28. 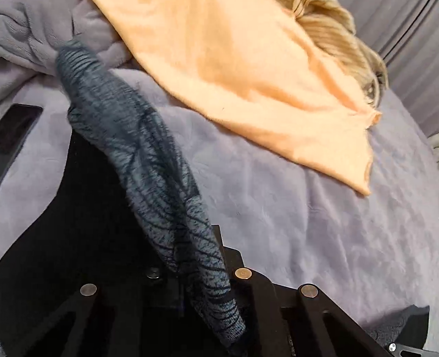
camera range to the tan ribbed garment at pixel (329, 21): 20.0 inches.
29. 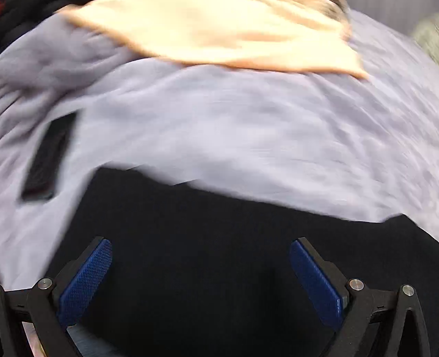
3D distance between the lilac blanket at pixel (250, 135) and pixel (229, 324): 7.7 inches.
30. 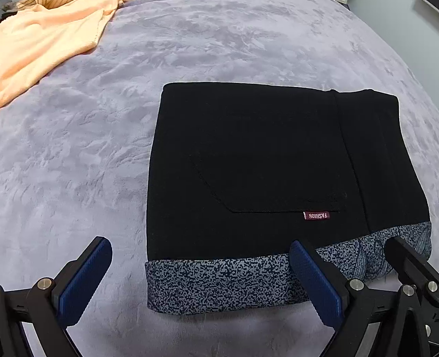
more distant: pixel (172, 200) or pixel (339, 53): Pixel (339, 53).
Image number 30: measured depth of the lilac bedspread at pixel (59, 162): 8.2 inches.
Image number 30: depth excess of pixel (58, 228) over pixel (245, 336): 1.1 inches.
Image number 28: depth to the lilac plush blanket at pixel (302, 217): 10.3 inches.
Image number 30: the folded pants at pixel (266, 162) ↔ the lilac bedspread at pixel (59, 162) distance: 9.3 inches.
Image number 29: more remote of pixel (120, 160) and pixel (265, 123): Pixel (265, 123).
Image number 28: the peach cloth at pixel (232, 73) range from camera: 12.3 inches.
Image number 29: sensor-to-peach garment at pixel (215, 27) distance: 13.6 inches.
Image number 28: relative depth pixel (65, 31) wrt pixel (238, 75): -5.2 inches.
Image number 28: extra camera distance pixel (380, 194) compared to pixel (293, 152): 2.1 inches.
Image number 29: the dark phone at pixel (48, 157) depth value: 8.6 inches.
